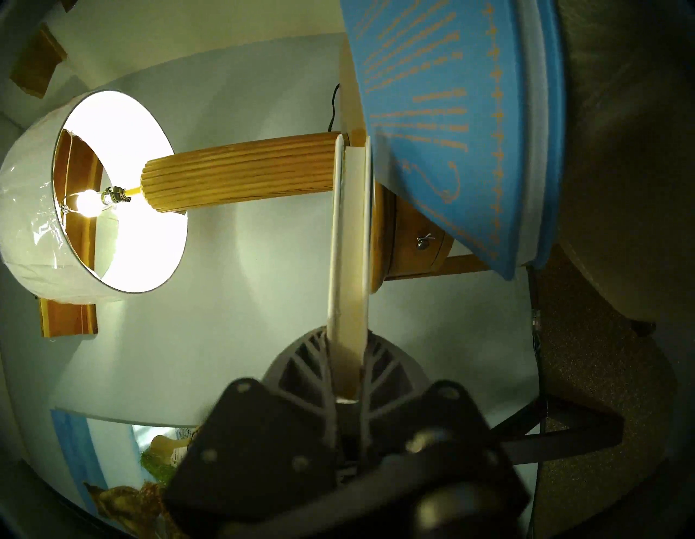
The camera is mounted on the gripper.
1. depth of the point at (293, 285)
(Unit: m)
The range from the camera to the point at (293, 285) is 0.860 meters.
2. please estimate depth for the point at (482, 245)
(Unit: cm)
The point at (482, 245) sits 9.1 centimeters from the camera.
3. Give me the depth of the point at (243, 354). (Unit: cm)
The distance between the lens and the point at (243, 354) is 83.1 centimeters.
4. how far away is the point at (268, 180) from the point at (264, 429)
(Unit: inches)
distance from the point at (264, 429) to the point at (268, 180) is roughly 19.7 inches
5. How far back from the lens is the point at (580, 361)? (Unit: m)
In this image, the depth of the point at (580, 361) is roughly 0.664 meters.
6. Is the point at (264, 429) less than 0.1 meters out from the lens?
Yes.
